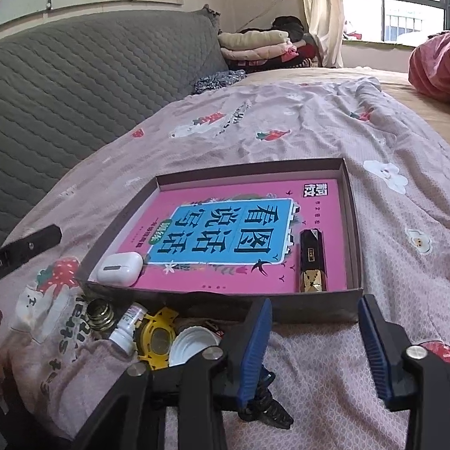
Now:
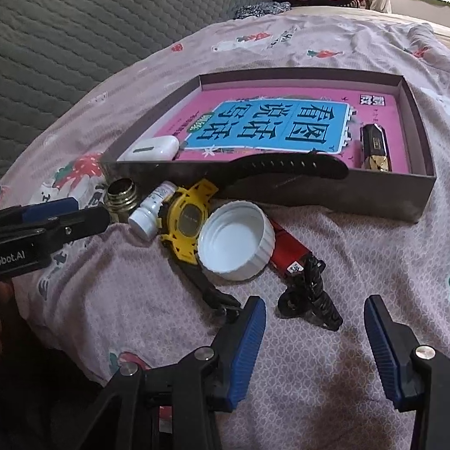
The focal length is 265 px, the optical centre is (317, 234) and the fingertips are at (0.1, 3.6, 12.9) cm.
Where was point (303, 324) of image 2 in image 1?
[261, 426]
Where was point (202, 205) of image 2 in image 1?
[168, 326]
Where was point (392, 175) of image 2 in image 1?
[322, 293]
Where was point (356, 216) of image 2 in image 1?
[300, 326]
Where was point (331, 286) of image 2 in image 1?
[281, 393]
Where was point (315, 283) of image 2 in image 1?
[264, 396]
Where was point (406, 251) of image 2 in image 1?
[341, 358]
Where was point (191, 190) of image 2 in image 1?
[156, 316]
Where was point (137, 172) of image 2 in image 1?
[109, 290]
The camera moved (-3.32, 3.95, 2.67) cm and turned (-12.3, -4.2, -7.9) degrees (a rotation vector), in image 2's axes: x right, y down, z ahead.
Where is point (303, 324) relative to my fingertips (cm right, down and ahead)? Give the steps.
Same point in image 1: (261, 426)
Lens distortion: too large to triangulate
Depth by eye ≈ 13.8 cm
Right of the camera ≈ -0.7 cm
Down from the camera ≈ 4.9 cm
Offset = (right, down, depth) - fingertips = (-0.7, 4.9, 13.8) - (0.1, 3.6, 12.9) = (-0.8, 1.3, 0.9) cm
Between the fingers? maybe
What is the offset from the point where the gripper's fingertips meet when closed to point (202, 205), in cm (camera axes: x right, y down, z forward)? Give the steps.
Same point in image 1: (168, 326)
Lens distortion: too large to triangulate
Depth by eye ≈ 17.9 cm
Right of the camera ≈ -8.3 cm
Down from the camera ≈ -2.1 cm
Offset = (right, down, depth) - fingertips = (-8.3, -2.1, 17.9) - (0.1, 3.6, 12.9) = (-8.4, -5.7, 5.0) cm
Between the fingers? no
